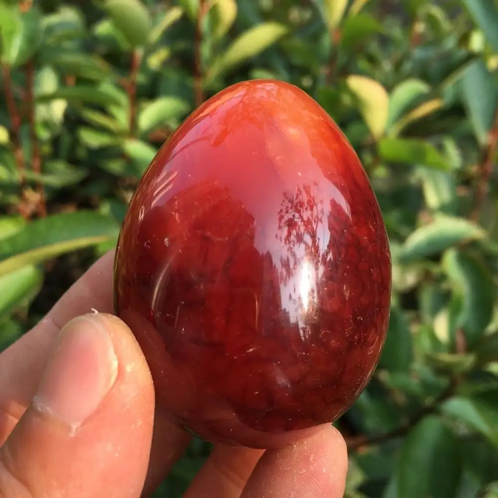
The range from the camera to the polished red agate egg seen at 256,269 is 12.3 cm.
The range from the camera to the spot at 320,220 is 12.5 cm.
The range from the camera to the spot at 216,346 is 12.4 cm.
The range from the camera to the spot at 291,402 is 12.8 cm.
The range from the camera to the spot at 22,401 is 16.5 cm.
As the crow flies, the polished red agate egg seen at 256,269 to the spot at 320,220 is 1.2 cm.
